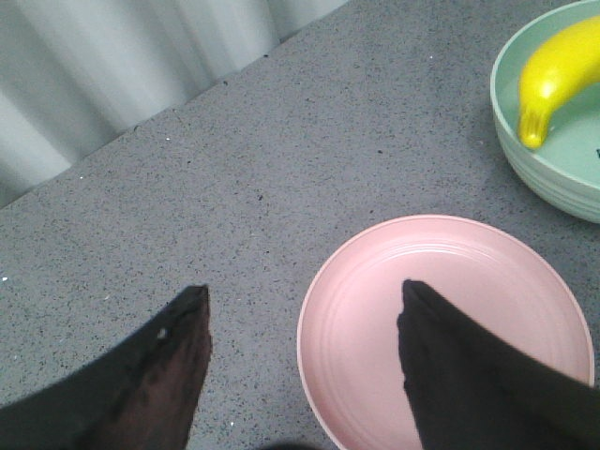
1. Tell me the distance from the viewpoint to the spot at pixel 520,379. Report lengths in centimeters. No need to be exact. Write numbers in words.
Seven centimetres.
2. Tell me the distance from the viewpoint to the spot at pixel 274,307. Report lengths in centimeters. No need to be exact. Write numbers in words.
Thirty-nine centimetres.
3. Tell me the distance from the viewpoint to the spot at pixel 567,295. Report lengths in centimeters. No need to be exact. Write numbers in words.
Thirty-two centimetres.
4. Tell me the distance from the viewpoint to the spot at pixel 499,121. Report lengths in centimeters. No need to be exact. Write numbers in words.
Thirty-three centimetres.
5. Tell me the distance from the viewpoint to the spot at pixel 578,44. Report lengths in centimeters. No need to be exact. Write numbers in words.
Thirty-one centimetres.
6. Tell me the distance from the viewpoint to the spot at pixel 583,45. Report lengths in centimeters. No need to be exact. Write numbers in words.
Thirty-one centimetres.
